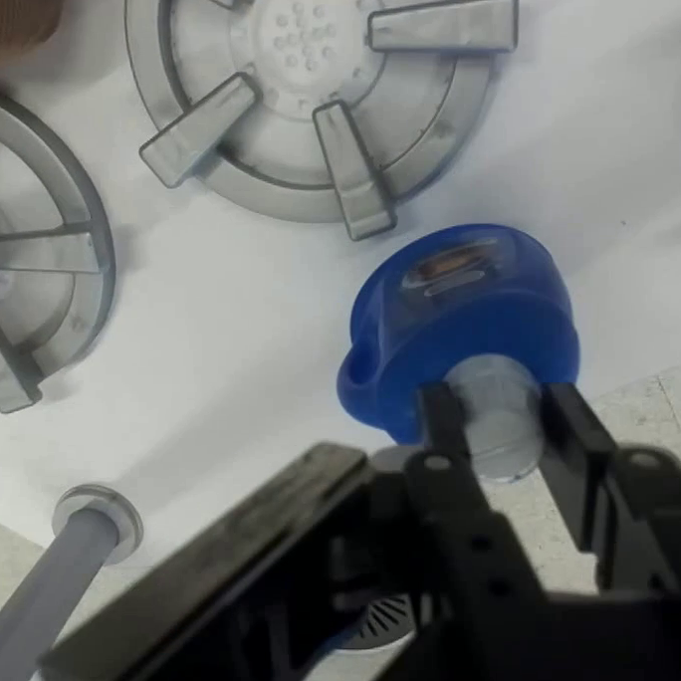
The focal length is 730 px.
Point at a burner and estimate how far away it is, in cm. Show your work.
Position in the image: (312, 96)
Opposite edges: (153, 119), (475, 119)
Size in the image = 475 - 153 = 322 px
Actual size ~ 11.8 cm
Distance from the camera = focal length * actual size / size in the image = 730 * 11.8 / 322 = 26.8 cm
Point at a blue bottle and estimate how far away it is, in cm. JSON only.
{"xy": [462, 305], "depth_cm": 17.8}
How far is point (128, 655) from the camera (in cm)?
8.3
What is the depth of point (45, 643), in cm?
29.5
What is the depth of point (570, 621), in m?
0.09
